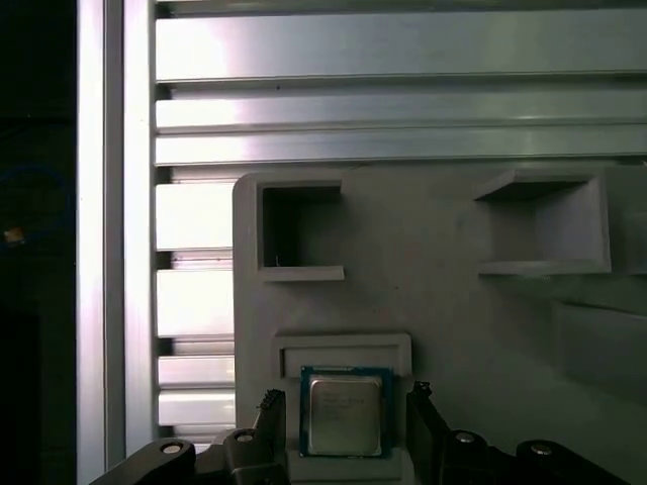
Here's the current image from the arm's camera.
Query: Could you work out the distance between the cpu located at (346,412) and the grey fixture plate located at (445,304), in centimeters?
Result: 6.3 centimeters
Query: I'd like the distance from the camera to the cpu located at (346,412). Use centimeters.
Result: 16.2 centimeters
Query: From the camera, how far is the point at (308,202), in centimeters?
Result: 17.7 centimeters
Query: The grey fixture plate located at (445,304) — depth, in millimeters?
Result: 178 millimeters
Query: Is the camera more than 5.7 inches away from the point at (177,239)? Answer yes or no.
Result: yes
